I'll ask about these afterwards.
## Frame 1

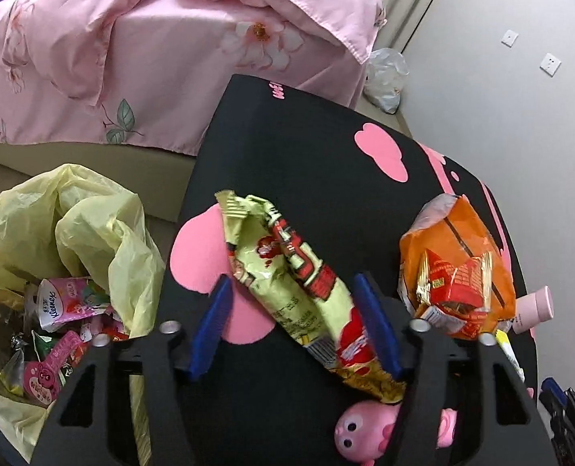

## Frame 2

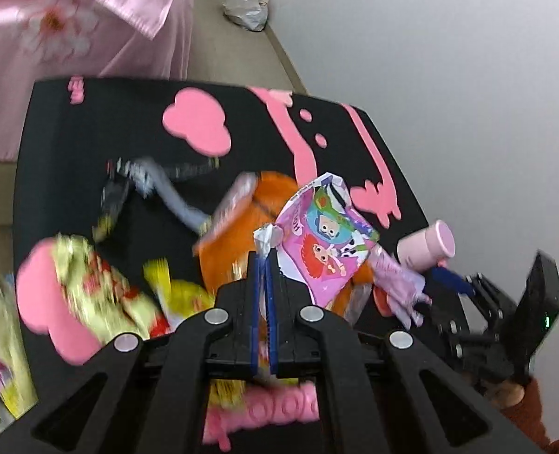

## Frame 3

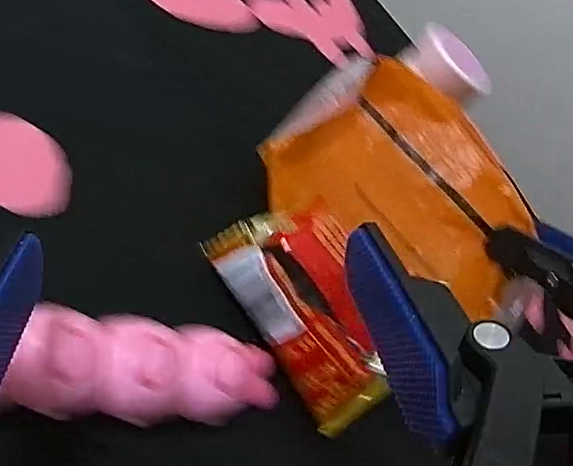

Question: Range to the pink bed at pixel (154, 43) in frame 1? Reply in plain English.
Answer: Approximately 9.0in.

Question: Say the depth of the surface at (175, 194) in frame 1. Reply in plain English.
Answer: Its depth is about 19.8in.

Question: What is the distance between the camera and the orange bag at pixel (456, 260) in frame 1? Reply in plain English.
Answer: I'd estimate 5.8in.

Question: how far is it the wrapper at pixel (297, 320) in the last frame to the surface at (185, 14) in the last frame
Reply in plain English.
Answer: About 7.3in.

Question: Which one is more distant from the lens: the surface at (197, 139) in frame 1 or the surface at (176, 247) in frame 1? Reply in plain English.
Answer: The surface at (197, 139) in frame 1 lies farther out.

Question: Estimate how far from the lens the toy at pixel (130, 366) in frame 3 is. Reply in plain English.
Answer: Around 5.6in.

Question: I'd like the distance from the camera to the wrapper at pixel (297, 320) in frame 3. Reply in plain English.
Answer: Maybe 7.4in.

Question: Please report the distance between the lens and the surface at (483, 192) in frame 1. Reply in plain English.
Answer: That's 13.7in.

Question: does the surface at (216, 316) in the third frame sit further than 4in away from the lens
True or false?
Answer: true

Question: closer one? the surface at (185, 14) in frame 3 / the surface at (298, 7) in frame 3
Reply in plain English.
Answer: The closer one is the surface at (185, 14) in frame 3.

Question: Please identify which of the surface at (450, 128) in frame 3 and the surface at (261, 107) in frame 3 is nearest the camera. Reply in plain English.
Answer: Closer: the surface at (450, 128) in frame 3

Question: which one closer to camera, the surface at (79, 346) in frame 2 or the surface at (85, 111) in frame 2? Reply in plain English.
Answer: The surface at (79, 346) in frame 2, I think.

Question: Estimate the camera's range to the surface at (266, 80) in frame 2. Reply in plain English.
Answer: The camera is 48.3in from the surface at (266, 80) in frame 2.

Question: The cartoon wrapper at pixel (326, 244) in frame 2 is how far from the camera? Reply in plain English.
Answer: Around 6.1in.

